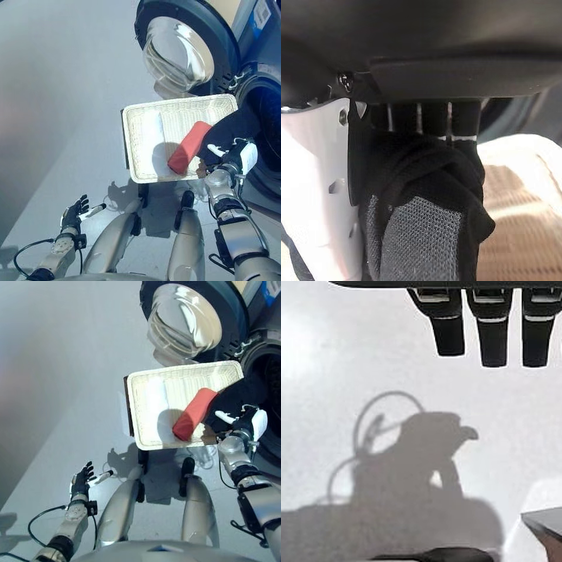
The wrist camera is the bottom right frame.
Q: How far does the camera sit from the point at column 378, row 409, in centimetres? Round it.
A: 61 centimetres or so.
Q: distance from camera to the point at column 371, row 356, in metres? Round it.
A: Roughly 0.63 metres.
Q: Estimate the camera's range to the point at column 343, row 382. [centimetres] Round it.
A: Roughly 62 centimetres from the viewpoint.
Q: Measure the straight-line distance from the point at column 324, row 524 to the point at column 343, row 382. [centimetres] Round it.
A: ~20 centimetres
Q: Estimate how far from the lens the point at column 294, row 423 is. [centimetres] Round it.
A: Somewhere near 60 centimetres.
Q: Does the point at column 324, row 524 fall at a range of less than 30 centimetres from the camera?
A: no
